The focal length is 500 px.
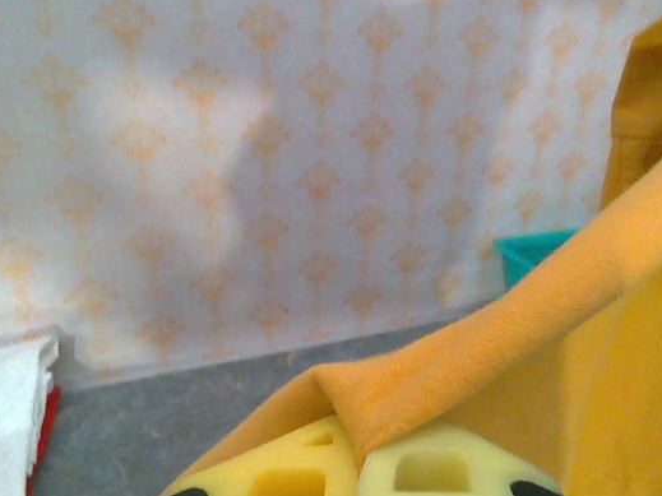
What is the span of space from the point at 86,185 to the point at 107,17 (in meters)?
0.178

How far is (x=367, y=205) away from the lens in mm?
691

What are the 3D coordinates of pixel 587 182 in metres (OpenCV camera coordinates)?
(0.428, -0.108, 0.813)

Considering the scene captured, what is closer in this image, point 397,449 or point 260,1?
point 397,449

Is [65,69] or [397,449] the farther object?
[65,69]

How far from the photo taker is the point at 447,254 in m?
0.771

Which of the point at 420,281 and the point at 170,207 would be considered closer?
the point at 170,207

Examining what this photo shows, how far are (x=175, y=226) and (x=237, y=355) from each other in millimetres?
192

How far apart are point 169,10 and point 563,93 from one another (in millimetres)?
553

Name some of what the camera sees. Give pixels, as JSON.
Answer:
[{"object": "orange t-shirt", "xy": [615, 355]}]

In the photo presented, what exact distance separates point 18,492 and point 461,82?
2.158 ft

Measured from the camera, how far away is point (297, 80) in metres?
0.592

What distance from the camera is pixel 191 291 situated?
653 millimetres

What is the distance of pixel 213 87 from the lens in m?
0.565

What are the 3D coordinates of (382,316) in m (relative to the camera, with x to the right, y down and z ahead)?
(0.080, 0.106, 0.775)

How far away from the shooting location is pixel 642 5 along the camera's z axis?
70.8cm

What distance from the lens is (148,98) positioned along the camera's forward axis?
548mm

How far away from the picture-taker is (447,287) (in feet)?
2.621
